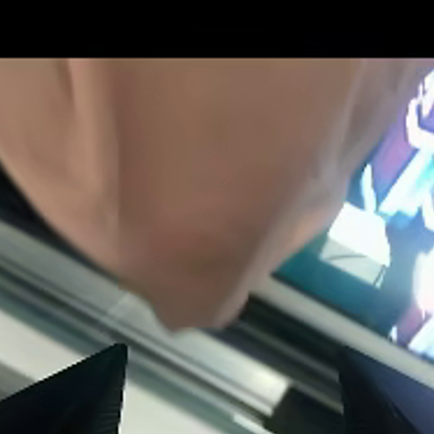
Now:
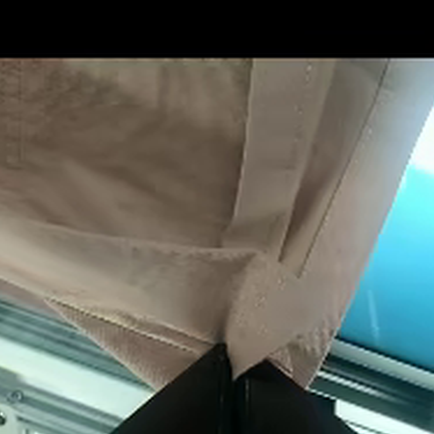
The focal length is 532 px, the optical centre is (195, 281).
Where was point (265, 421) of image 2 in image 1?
on the gripper
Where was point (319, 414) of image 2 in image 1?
on the gripper
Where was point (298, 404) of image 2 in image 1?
on the gripper
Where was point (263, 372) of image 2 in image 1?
on the gripper
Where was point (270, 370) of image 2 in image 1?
on the gripper
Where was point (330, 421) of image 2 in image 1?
on the gripper
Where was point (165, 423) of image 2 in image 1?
on the gripper
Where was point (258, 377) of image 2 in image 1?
on the gripper
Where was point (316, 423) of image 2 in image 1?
on the gripper
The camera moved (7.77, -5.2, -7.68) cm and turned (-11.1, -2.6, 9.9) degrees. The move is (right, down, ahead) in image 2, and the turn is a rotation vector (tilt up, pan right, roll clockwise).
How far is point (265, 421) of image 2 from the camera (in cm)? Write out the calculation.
Match in image 1: it moves with the camera, so can't triangulate
Estimated depth ≈ 11.3 cm
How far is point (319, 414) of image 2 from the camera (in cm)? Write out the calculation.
Match in image 1: it moves with the camera, so can't triangulate
Estimated depth ≈ 11.5 cm
